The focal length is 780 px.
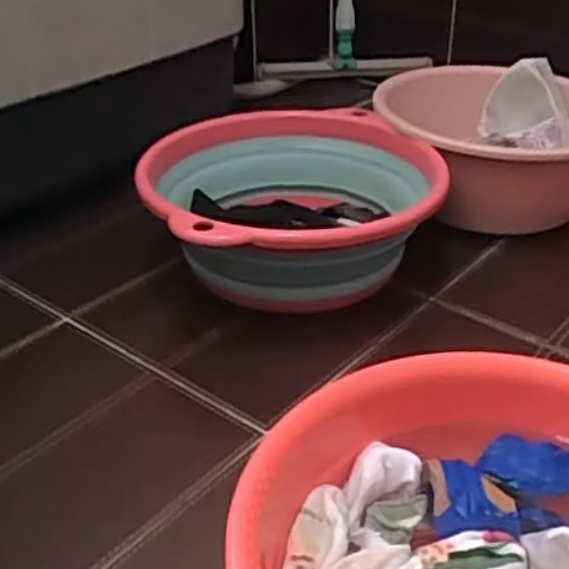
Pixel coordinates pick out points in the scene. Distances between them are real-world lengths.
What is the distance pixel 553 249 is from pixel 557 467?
49.5 cm

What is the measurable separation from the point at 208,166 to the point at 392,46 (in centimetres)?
81.5

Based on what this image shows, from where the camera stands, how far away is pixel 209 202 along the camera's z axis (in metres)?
1.038

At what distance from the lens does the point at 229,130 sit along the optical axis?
104.8 cm

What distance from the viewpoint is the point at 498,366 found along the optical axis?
62.9 cm

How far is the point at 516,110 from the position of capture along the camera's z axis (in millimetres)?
1185

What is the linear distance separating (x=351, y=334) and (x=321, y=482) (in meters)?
0.307

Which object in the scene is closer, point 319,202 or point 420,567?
point 420,567

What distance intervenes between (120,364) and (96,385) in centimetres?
3.2

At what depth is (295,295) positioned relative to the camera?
0.858m

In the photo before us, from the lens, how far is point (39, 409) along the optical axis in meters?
0.803

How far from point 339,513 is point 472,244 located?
0.559m

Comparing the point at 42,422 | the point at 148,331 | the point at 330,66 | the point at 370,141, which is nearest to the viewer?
the point at 42,422

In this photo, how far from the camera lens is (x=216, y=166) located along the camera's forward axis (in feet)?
3.409

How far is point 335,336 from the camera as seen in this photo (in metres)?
0.884

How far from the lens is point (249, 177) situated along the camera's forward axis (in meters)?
1.064

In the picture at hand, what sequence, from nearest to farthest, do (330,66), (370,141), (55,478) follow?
(55,478) → (370,141) → (330,66)

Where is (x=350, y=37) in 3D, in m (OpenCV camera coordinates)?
(0.126, -0.470, 1.501)

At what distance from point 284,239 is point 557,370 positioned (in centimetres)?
29.5

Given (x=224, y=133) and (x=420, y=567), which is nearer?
(x=420, y=567)

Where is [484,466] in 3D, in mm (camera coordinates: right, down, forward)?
(156, 141, 599)

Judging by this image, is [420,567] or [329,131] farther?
[329,131]

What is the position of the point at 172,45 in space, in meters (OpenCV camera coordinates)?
(-0.237, -0.507, 1.687)
